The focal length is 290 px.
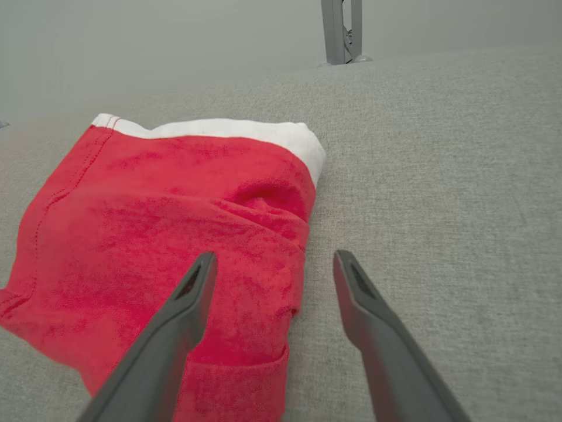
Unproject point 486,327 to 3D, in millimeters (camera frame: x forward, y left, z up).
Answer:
(118, -83, -47)

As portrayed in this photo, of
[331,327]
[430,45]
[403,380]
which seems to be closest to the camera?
[403,380]

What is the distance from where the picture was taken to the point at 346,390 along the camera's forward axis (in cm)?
11.6

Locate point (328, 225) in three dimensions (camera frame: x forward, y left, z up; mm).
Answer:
(164, -26, -9)

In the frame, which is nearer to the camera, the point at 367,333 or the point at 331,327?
the point at 367,333

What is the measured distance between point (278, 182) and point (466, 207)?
10.0 cm

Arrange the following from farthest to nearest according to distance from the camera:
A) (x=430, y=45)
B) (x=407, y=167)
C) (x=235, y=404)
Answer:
(x=430, y=45)
(x=407, y=167)
(x=235, y=404)

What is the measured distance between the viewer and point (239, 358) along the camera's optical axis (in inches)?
4.26

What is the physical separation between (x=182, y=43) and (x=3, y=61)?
484 mm

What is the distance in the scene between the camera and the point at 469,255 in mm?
138

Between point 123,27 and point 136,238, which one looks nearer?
point 136,238

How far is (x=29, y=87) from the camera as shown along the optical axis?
69.7 cm

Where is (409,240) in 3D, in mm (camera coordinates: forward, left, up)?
(148, -64, -15)

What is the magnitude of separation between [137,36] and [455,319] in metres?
0.699

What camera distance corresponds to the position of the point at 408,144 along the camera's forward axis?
19.4 centimetres

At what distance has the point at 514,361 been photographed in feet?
0.361

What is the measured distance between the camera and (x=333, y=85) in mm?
274

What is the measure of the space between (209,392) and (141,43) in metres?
0.677

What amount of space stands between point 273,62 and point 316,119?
40.6 cm

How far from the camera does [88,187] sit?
0.152 meters

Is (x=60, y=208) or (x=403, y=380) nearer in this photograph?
(x=403, y=380)

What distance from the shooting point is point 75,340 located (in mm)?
120

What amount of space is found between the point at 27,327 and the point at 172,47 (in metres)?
0.604
